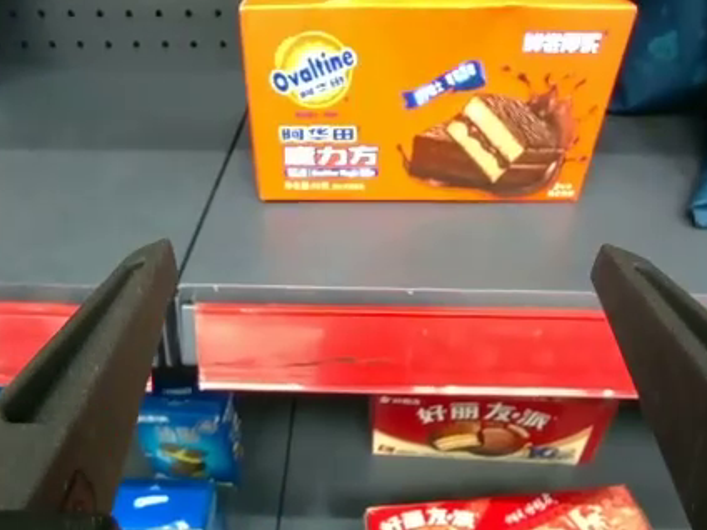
what is distance of the orange box at (427, 94) to the camera
Reply in plain English. -> 10.5 inches.
For this photo, is pixel (290, 522) or the red price rail at (486, 352) closer to the camera? Reply in plain English. -> The red price rail at (486, 352), it seems.
Can you tell how far pixel (95, 135) is from the camera? Reply in plain English. -> I'd say 14.4 inches.
Which lies at a shorter distance from the camera: pixel (302, 297) or pixel (437, 455)? Reply in plain English. -> That's pixel (302, 297).
How do pixel (661, 352) and pixel (189, 495) compare, which is closer to the camera? Reply in plain English. -> Pixel (661, 352) is nearer.
